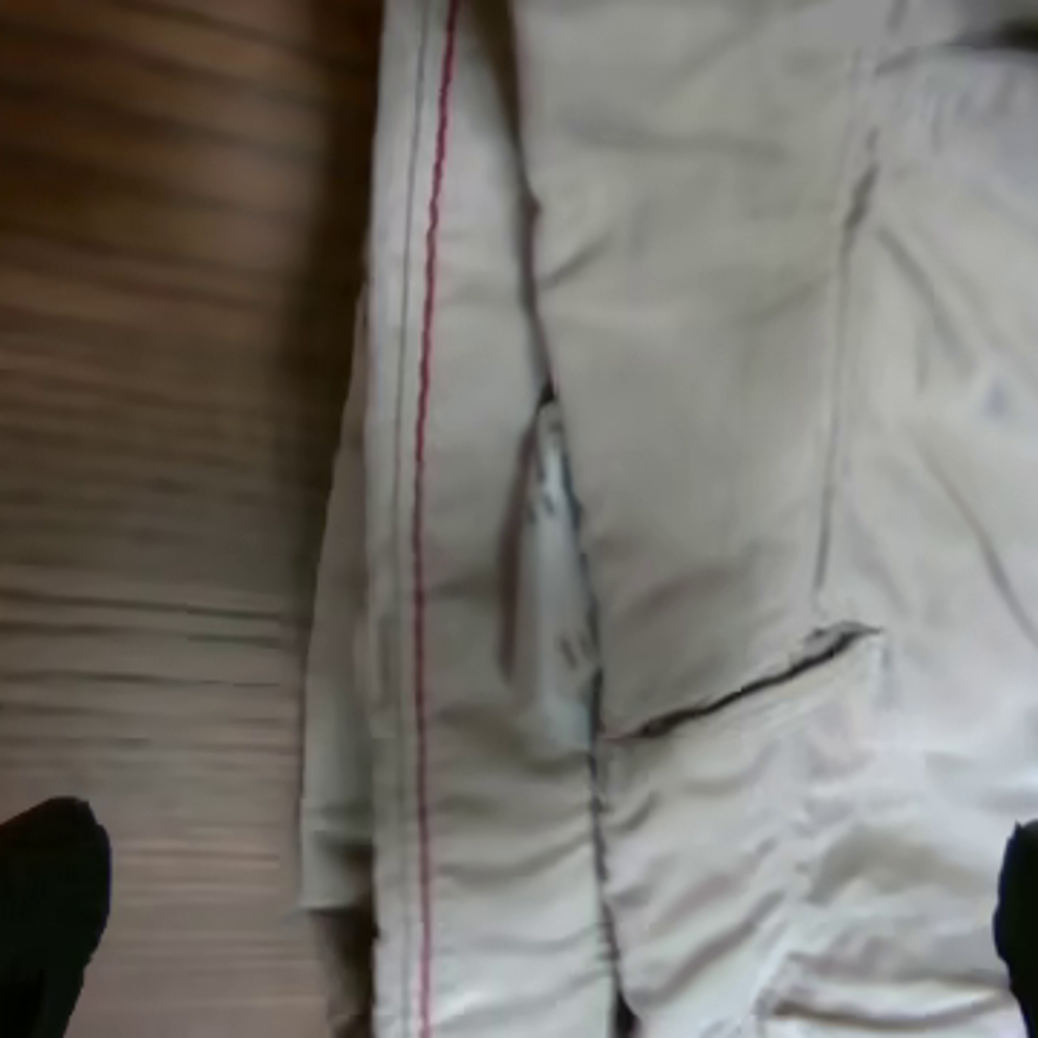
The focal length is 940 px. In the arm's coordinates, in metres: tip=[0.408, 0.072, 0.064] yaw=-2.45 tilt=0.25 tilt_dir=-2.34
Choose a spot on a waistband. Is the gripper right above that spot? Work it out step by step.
Waistband: at (356, 578)
Where the gripper would land: (451, 544)
Error right in the image ≈ -0.016 m
Error up in the image ≈ -0.006 m
Image right, in the arm's axes = (cos(yaw), sin(yaw)) = (cos(-2.45), sin(-2.45)) = (-0.770, -0.638)
Image up, in the arm's axes = (-sin(yaw), cos(yaw)) = (0.638, -0.770)
Move = error right × image right + error up × image up = -0.016 × (-0.770, -0.638) + (-0.006) × (0.638, -0.770) = (0.008, 0.015) m
Target = tip + move = (0.408, 0.072) + (0.008, 0.015) = (0.416, 0.087) m
Length of the move = √(0.008² + 0.015²) = 0.017 m
Lined up (within 0.02 m)? 0.017 < 0.02, so yes
